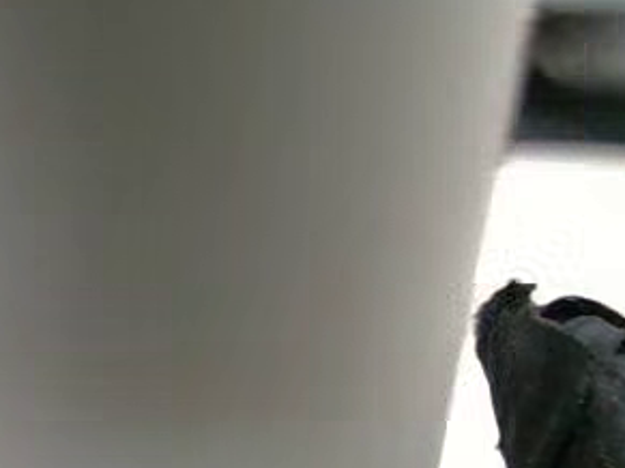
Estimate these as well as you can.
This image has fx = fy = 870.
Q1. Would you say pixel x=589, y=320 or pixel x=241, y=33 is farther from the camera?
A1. pixel x=589, y=320

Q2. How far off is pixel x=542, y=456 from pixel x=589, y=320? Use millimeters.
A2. 14

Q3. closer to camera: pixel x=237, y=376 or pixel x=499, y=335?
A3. pixel x=237, y=376

